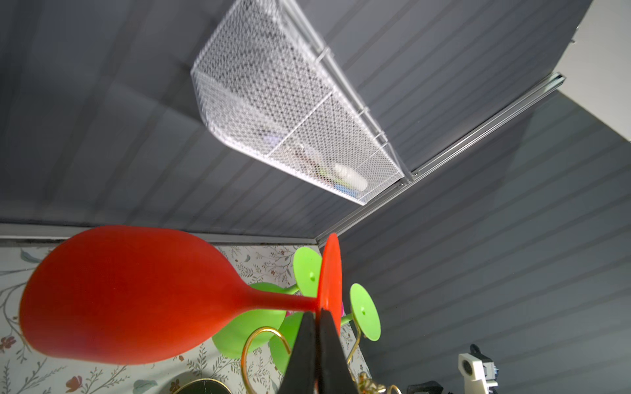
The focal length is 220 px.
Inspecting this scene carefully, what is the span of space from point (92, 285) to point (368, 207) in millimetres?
865

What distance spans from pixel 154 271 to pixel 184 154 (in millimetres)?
292

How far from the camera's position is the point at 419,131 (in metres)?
0.606

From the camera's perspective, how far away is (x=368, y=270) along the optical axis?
88.6 cm

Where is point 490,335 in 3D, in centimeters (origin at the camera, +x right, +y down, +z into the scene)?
(51.9, 38.2, 65.4)

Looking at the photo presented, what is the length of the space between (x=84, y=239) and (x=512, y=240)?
90.5cm

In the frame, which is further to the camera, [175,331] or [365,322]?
[365,322]

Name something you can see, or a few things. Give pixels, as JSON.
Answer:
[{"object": "red wine glass", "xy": [130, 293]}]

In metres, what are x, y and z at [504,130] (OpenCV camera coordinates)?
(0.615, -0.203, 0.720)

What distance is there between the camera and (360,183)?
1.467 ft

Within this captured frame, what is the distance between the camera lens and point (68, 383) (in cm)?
28.3

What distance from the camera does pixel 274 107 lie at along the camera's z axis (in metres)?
0.201

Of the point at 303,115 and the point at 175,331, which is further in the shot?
the point at 303,115

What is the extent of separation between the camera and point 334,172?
0.406 meters

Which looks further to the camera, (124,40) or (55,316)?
(124,40)

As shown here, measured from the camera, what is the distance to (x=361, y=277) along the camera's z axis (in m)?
0.898

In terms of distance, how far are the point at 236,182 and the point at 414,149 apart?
53.1cm

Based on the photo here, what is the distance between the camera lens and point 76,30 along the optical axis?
0.204m
